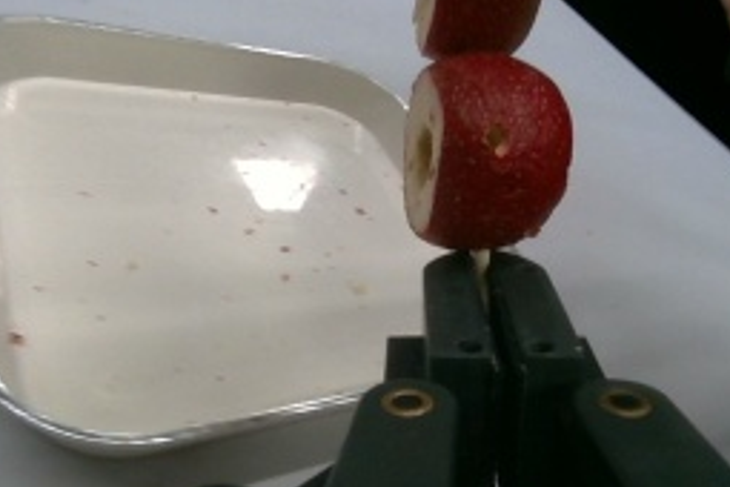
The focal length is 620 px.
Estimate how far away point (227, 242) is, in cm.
17.8
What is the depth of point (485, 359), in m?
0.078
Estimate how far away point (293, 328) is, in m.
0.167
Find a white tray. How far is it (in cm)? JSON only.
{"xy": [193, 259], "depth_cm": 16.8}
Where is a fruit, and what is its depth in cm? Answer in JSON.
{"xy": [488, 118], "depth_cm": 8.8}
